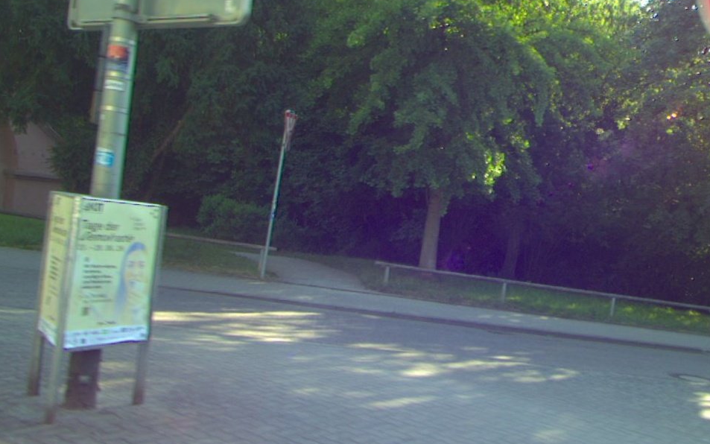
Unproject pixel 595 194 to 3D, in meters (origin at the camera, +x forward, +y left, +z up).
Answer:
(23.01, -7.82, 0.86)

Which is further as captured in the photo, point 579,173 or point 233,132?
point 579,173

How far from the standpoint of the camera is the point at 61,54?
15.7 m

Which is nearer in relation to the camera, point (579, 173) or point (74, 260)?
point (74, 260)

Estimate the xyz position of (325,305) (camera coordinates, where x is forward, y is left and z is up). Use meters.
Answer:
(13.07, 0.47, -1.39)

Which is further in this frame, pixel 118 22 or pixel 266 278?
pixel 266 278

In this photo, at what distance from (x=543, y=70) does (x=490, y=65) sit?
223 centimetres

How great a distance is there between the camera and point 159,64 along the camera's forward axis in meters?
14.4

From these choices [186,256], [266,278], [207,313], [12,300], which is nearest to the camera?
[12,300]

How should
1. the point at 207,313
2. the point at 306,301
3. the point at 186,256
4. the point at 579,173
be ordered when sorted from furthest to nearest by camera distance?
the point at 579,173
the point at 186,256
the point at 306,301
the point at 207,313

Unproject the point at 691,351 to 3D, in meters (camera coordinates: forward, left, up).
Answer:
(13.20, -6.43, -2.41)

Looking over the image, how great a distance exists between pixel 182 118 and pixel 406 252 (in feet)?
41.2

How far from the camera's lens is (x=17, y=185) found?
27624mm

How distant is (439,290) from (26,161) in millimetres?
17364

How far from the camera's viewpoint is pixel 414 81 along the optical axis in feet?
48.4

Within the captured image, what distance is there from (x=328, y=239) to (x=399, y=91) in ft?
67.6

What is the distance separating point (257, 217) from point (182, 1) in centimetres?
2660

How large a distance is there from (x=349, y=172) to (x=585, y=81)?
9.68 m

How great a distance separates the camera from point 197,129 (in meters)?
15.2

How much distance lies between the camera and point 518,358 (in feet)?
32.3

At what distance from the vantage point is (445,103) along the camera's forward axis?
1498cm

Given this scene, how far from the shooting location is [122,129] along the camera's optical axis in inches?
191

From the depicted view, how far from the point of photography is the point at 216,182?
37.0m
